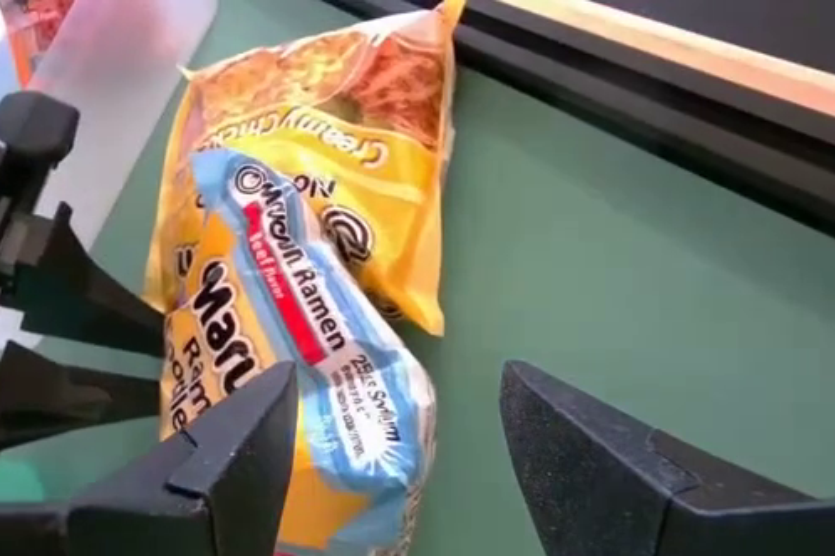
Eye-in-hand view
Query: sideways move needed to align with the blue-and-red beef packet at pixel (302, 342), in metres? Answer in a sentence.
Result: Relative to the jaws, the side-to-side position of the blue-and-red beef packet at pixel (302, 342) is 0.026 m to the left.
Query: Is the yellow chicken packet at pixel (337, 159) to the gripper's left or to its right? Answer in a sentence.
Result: For alignment with the yellow chicken packet at pixel (337, 159), the direction of travel is left.
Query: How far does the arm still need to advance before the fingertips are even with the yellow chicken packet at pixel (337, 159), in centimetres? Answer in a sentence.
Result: Moving straight along its axis, the tool tip reaches the level of the yellow chicken packet at pixel (337, 159) after 9.2 cm.
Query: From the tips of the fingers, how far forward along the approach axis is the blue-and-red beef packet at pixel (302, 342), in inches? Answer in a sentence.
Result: Along the tool axis, the blue-and-red beef packet at pixel (302, 342) sits beyond the tool tip by 1.4 in.
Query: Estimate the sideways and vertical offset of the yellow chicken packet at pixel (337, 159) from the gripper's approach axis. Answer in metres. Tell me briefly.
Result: Move 0.018 m to the left and 0.036 m up.
